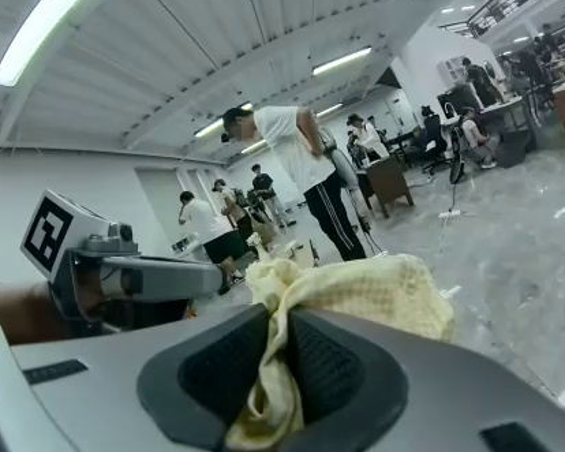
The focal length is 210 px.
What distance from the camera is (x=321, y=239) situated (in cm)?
332.6

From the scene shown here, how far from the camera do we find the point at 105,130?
2.297 metres

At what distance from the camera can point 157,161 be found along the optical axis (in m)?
3.745

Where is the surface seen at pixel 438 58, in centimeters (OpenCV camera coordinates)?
(363.3, -375.6, 318.0)

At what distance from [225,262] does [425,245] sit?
9.440 feet

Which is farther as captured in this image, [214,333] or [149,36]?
[149,36]

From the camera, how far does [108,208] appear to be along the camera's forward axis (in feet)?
7.762

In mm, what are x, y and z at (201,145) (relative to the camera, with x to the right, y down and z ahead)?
(-1896, -1851, 4404)

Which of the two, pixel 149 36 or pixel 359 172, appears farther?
pixel 359 172

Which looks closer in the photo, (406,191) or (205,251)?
(406,191)

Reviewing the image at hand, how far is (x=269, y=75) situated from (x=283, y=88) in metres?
0.730

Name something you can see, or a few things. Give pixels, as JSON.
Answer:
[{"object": "yellow cloth", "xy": [367, 291]}]

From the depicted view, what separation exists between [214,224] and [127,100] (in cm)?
219.0

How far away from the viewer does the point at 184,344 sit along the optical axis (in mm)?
66

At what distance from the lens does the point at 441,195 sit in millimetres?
2385

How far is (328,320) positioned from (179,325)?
0.209 feet

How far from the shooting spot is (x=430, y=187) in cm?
283.7

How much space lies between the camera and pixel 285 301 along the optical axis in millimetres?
108
